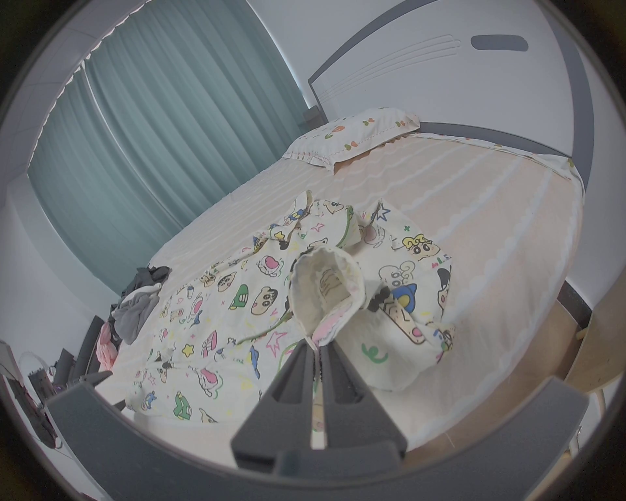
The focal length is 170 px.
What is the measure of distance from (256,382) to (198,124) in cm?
174.2

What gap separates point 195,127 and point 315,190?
1.447 metres

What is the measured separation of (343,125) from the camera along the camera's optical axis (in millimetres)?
499

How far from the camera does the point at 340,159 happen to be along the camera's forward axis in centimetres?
46.2

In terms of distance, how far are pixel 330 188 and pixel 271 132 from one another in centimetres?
135.3

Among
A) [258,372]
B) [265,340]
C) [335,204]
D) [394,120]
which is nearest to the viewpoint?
[258,372]

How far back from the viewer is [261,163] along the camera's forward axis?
1414mm

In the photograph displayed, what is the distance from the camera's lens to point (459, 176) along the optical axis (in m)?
0.240

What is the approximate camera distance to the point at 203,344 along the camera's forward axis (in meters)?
0.223

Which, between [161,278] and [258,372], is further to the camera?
[161,278]

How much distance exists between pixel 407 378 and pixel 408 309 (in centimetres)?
5.7

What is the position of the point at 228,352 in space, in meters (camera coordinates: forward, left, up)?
(0.198, 0.117, -0.141)

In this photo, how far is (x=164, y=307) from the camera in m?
0.375

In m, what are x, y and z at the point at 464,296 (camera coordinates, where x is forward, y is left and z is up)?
(0.128, -0.150, -0.045)

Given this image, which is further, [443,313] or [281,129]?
[281,129]

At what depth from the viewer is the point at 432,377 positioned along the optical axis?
102 millimetres

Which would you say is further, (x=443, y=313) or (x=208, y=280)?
(x=208, y=280)

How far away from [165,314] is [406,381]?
54.0 centimetres

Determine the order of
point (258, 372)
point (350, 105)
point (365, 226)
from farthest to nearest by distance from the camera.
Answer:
point (350, 105) > point (365, 226) > point (258, 372)

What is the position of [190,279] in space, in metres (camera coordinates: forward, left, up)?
(0.422, 0.355, -0.083)

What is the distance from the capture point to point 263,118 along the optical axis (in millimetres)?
1223

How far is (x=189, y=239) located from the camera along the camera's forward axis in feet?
2.619

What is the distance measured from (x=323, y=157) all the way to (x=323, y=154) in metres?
0.015
